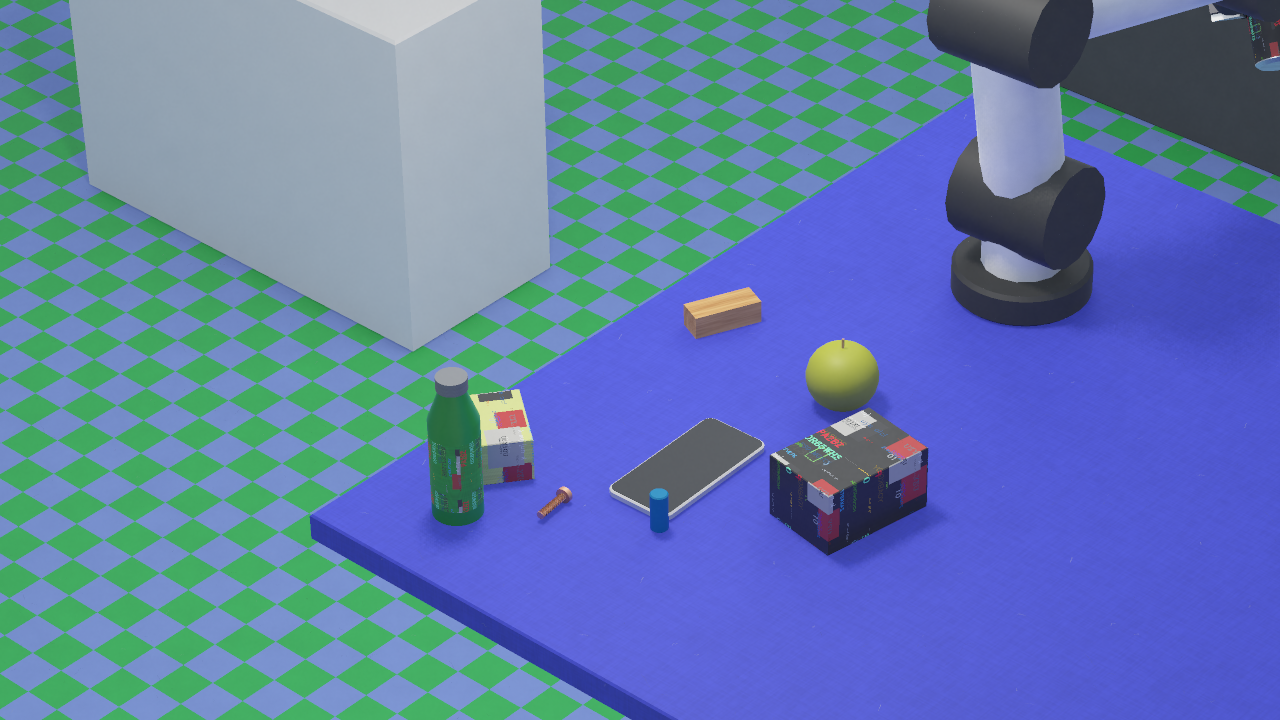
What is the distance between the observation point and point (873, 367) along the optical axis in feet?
12.135

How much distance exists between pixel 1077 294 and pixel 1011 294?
68 mm

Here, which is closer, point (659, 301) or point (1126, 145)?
point (659, 301)

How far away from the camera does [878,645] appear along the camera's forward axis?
343.2 centimetres

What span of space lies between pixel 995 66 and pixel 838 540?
48.1cm

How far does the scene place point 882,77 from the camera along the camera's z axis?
19.158 ft

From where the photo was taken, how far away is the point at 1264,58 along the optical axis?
4074 mm

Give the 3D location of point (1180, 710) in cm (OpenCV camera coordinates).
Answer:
(46.5, 30.1, 335.3)

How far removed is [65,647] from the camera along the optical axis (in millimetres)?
4750

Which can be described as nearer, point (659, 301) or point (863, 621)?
point (863, 621)

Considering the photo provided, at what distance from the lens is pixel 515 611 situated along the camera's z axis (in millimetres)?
3480

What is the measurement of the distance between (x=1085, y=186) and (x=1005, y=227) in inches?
3.46

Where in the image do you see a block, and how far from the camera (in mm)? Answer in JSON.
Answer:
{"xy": [722, 313], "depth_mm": 3826}

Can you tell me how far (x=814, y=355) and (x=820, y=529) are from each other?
237 mm

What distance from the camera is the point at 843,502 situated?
3.517m

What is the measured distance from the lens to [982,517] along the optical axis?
3.583 m

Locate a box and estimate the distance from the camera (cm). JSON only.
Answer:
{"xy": [504, 437], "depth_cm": 362.0}

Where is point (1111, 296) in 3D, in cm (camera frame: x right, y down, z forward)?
(46.9, -6.3, 388.0)
